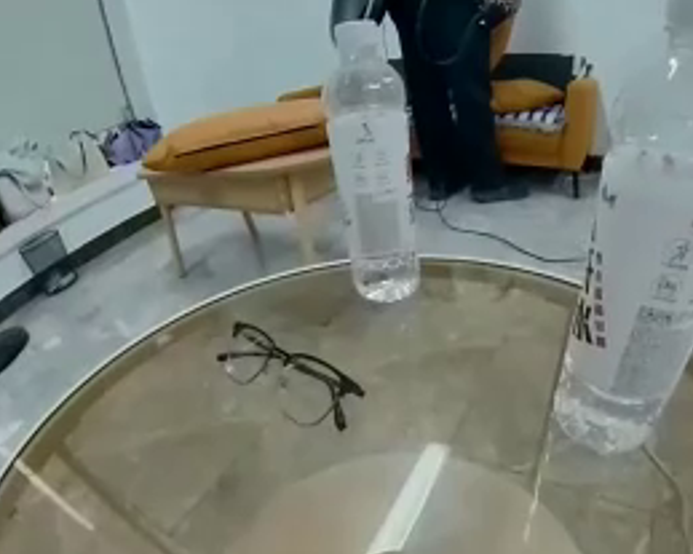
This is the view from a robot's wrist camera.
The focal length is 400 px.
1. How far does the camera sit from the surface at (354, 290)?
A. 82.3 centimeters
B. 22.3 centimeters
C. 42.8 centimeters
C
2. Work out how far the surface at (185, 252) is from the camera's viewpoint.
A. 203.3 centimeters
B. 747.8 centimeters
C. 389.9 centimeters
A
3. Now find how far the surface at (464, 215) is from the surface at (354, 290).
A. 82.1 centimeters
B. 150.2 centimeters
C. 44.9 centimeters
B
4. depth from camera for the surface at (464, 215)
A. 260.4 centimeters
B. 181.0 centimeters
B
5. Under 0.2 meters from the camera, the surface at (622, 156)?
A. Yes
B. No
A
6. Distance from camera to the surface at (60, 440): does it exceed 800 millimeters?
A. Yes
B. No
B
